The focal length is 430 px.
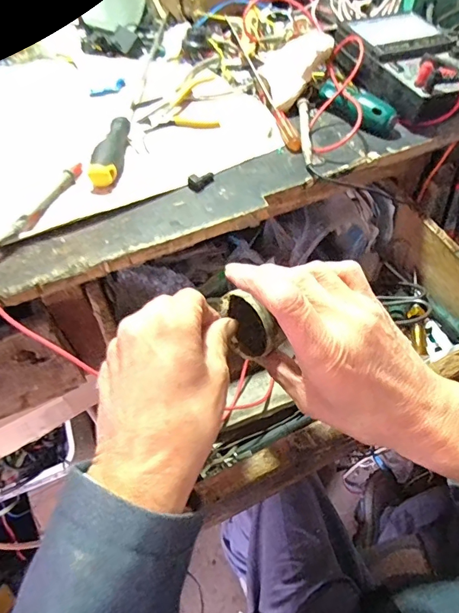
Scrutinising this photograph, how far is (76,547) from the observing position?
0.709ft

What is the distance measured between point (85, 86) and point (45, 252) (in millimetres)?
277

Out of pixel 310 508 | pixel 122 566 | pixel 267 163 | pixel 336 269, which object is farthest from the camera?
pixel 310 508

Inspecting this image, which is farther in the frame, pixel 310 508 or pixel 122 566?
pixel 310 508

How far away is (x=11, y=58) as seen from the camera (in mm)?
576

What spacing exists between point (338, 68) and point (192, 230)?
307 mm

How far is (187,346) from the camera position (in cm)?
24.4

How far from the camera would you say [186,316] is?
0.836ft

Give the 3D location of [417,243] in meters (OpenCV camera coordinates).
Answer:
(0.231, -0.078, 0.525)

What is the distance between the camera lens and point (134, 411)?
23.7 cm

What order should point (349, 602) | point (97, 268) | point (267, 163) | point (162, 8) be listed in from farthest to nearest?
point (162, 8) → point (349, 602) → point (267, 163) → point (97, 268)

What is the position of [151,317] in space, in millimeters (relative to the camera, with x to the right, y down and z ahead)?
(-46, 7, 255)

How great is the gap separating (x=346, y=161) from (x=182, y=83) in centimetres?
22.7

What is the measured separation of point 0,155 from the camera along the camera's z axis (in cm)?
46.4

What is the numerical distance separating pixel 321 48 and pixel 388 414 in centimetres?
41.9

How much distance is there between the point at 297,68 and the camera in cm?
47.9

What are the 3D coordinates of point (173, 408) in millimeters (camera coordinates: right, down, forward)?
(-30, 55, 232)

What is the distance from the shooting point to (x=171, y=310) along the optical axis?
10.20 inches

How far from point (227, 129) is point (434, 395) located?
1.165 feet

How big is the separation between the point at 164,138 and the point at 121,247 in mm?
166

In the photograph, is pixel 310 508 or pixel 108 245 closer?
pixel 108 245

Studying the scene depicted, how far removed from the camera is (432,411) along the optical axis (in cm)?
26.8

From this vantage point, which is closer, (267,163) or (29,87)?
(267,163)
